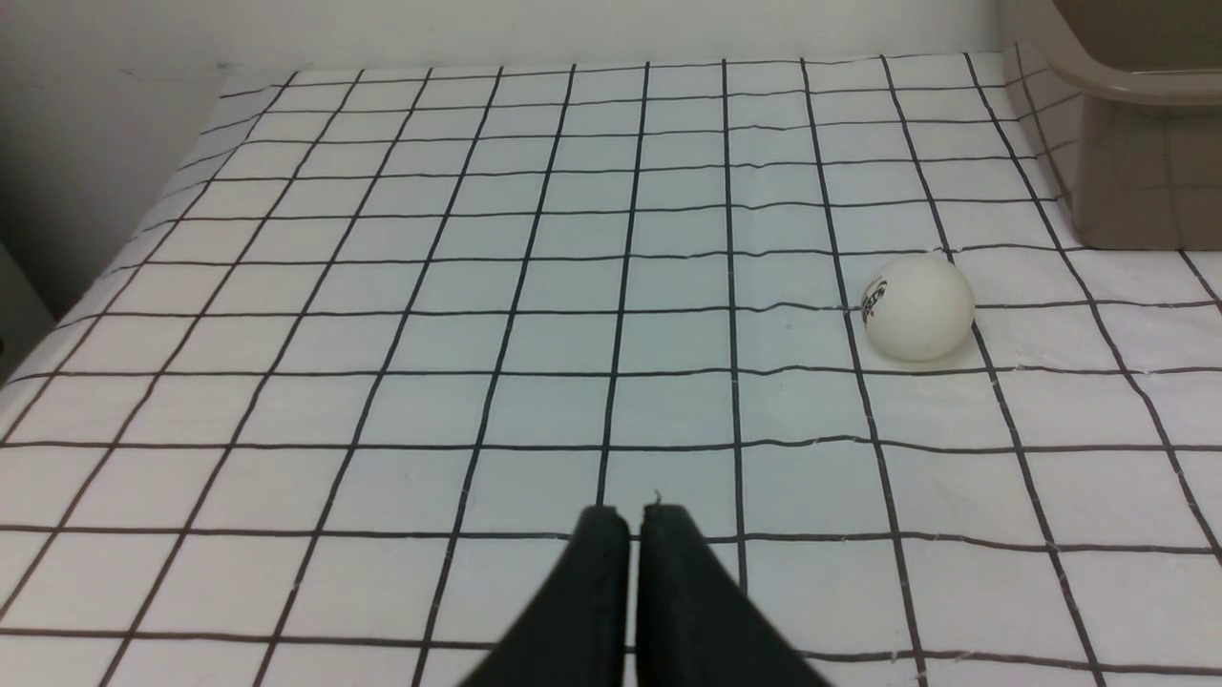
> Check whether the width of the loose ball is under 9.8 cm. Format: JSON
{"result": true}
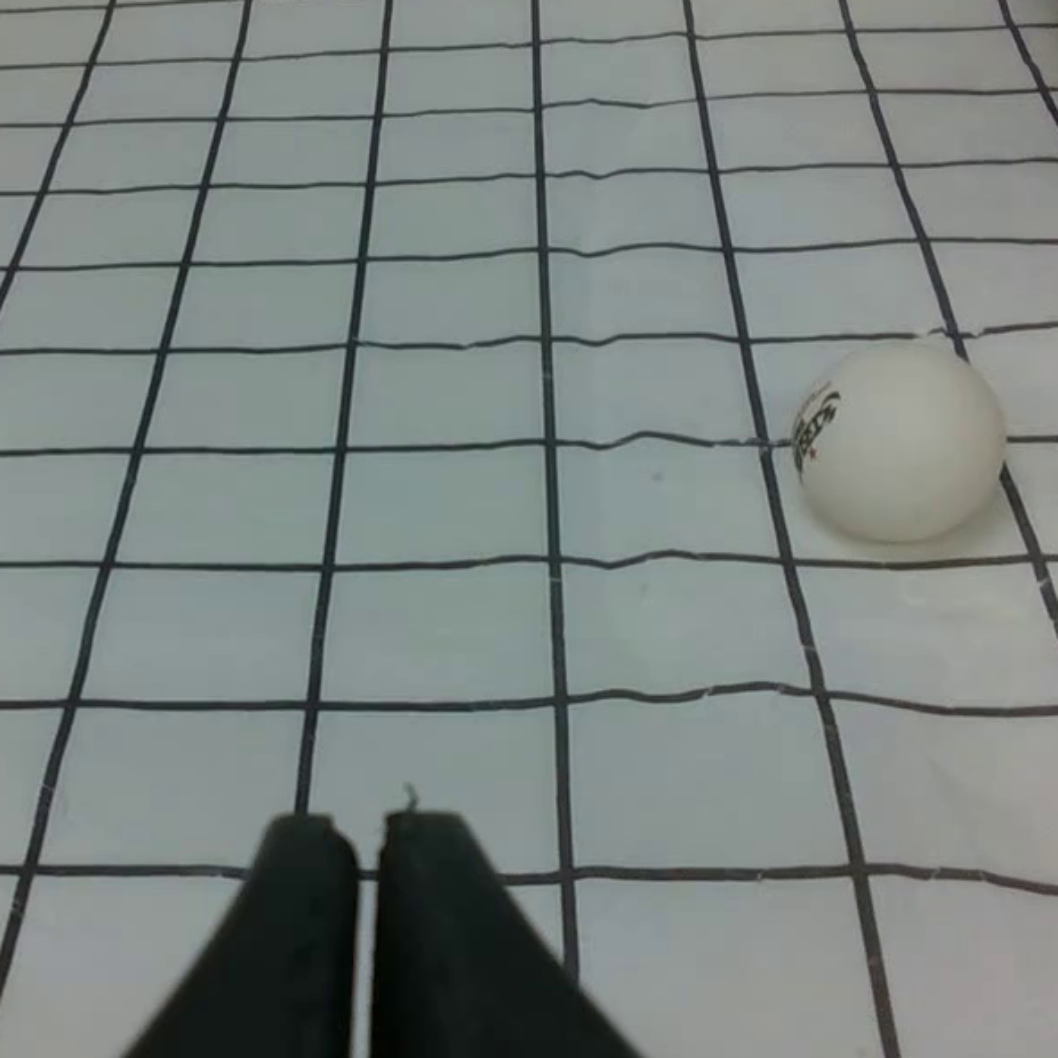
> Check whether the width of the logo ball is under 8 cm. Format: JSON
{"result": true}
